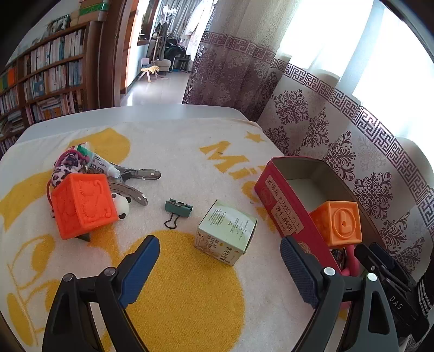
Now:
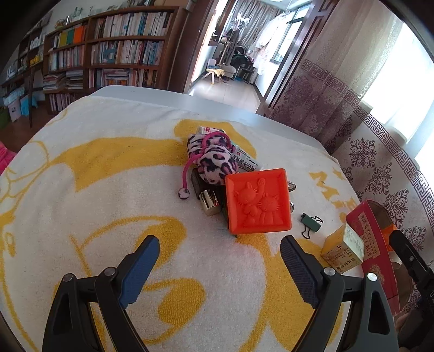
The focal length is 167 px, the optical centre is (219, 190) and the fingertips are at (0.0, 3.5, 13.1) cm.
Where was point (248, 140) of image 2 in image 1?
[128, 138]
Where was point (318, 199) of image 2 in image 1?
[204, 175]
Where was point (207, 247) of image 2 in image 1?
[67, 254]
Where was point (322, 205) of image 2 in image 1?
[210, 181]
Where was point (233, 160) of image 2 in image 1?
[66, 176]
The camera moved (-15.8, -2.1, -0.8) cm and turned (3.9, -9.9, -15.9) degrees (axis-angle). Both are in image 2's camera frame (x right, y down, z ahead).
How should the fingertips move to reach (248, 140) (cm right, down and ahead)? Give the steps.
Same point in image 1: (128, 138)
Lens distortion: too large to triangulate
Estimated depth ~ 32.6 cm
Right of the camera ~ 6.0 cm
Down from the camera ~ -10.1 cm
From the fingertips = (right, down, depth) - fingertips = (6.0, -10.1, 32.6) - (0.0, 3.5, 13.1) = (6.0, -13.6, 19.5) cm
Would the fingertips close on that exact spot? no
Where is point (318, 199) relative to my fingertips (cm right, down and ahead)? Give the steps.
Same point in image 1: (204, 175)
Lens distortion: too large to triangulate
Estimated depth ~ 27.4 cm
Right of the camera ~ 18.5 cm
Down from the camera ~ 1.6 cm
From the fingertips = (right, down, depth) - fingertips = (18.5, 1.6, 27.4) - (0.0, 3.5, 13.1) = (18.5, -1.9, 14.3) cm
Would the fingertips close on that exact spot? no
